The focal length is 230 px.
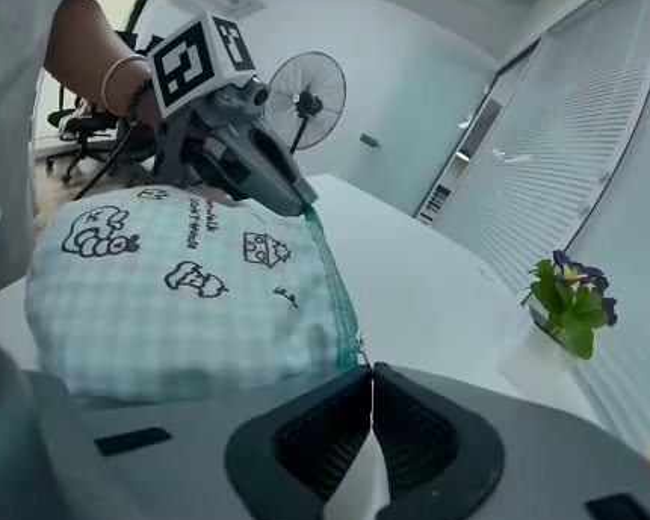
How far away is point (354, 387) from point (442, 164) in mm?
2417

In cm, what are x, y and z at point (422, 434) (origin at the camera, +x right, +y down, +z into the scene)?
(3.0, 6.0, 6.2)

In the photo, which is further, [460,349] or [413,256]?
[413,256]

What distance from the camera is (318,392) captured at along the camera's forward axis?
80mm

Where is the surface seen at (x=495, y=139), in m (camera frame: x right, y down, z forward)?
(0.947, -0.704, 0.988)

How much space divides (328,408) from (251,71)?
25.9 centimetres

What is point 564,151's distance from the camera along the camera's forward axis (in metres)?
0.426

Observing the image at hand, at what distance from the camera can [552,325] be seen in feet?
0.471

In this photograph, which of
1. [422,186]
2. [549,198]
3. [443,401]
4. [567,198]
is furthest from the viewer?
[422,186]

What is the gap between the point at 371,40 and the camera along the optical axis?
1.697m

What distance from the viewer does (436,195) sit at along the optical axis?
2.169 metres

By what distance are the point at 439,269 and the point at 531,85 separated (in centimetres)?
139.1

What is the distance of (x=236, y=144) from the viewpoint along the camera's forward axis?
0.178 meters

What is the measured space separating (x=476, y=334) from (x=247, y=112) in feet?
1.153

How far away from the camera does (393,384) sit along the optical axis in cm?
8.5

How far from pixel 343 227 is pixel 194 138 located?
23.4cm

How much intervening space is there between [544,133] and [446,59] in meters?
1.791

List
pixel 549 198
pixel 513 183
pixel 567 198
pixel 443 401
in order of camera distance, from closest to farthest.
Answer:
pixel 443 401
pixel 567 198
pixel 549 198
pixel 513 183

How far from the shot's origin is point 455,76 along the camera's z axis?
1592mm

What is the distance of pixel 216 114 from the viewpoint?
0.167 metres

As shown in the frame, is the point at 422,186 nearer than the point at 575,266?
No

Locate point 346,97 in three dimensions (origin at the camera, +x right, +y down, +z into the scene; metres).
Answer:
(0.158, -1.618, 1.996)
